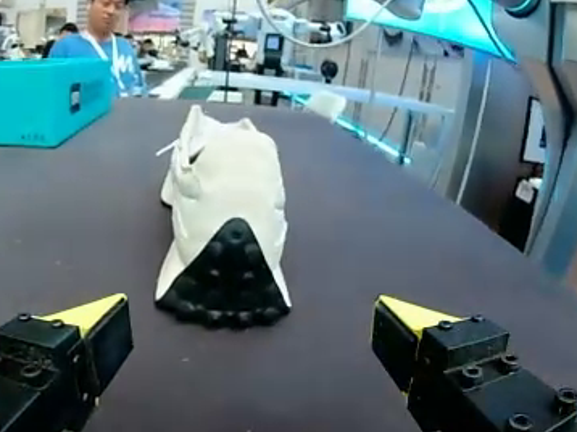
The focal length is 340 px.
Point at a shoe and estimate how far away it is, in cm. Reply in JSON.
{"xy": [221, 205], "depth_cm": 18.5}
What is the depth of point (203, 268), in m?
0.187
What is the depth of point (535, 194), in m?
1.425
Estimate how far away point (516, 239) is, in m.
1.557
